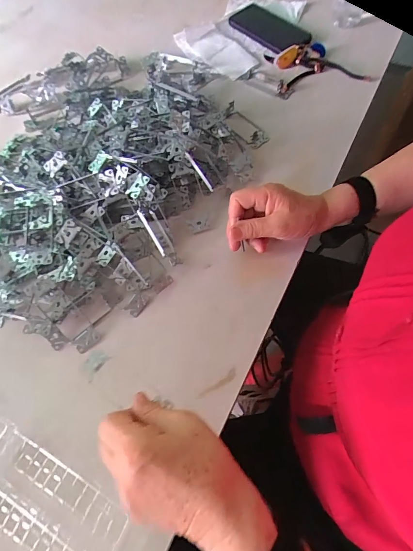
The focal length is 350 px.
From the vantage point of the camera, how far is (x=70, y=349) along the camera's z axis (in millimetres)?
441

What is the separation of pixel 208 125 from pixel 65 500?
0.521m

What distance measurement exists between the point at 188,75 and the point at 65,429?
1.966 ft

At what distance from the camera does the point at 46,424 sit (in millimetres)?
409

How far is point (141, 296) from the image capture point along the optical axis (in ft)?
1.511

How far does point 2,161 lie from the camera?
1.891 feet

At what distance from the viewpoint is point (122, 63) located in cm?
62.6

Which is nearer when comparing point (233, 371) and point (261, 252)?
point (233, 371)

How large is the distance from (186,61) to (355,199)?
0.421 meters

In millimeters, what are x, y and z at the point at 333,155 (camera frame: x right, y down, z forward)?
(196, -185, 536)

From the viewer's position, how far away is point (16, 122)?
2.085 ft

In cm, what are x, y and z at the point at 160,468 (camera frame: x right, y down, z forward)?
(-3.3, 13.9, 25.0)

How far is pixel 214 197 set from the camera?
0.509 meters

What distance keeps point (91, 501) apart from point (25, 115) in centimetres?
61.6

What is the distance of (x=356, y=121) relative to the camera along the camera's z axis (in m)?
0.554

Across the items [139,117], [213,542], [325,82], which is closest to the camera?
[213,542]

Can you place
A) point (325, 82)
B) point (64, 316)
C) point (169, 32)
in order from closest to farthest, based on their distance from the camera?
point (64, 316) < point (325, 82) < point (169, 32)

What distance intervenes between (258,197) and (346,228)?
14.0 centimetres

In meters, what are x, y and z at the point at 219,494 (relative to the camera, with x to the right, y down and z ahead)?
(0.010, 0.156, 0.247)

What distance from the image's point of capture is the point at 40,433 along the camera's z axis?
0.404 metres

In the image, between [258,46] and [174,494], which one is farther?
[258,46]

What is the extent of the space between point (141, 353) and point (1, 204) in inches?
12.05

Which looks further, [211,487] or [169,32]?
[169,32]
